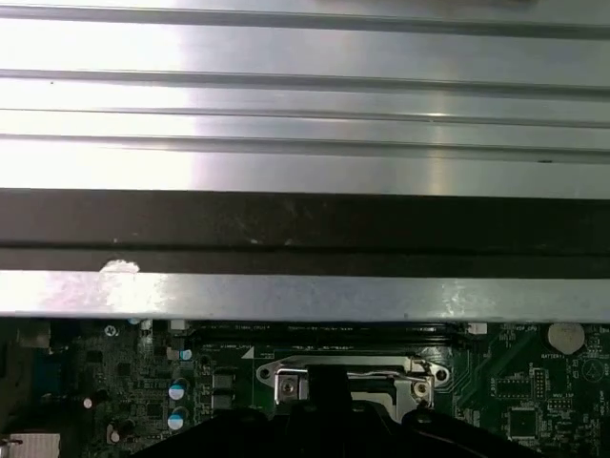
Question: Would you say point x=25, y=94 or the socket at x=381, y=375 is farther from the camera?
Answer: point x=25, y=94

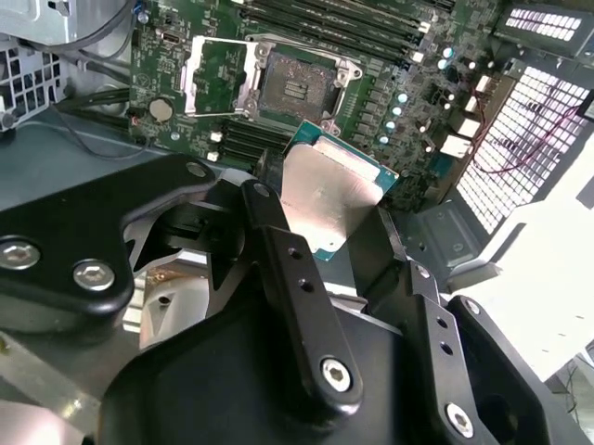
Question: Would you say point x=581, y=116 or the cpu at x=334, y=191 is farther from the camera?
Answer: point x=581, y=116

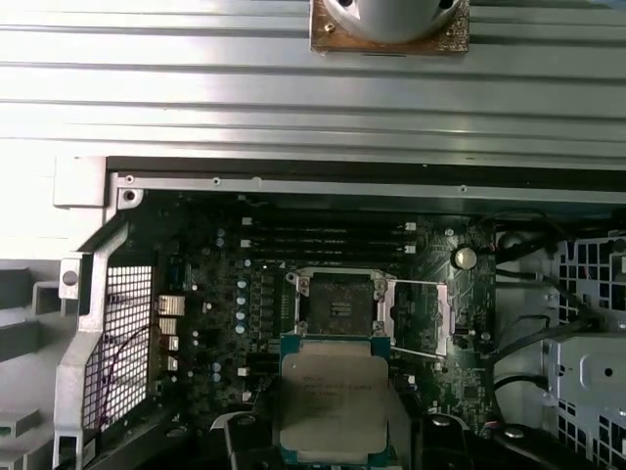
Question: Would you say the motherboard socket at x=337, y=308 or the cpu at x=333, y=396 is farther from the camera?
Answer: motherboard socket

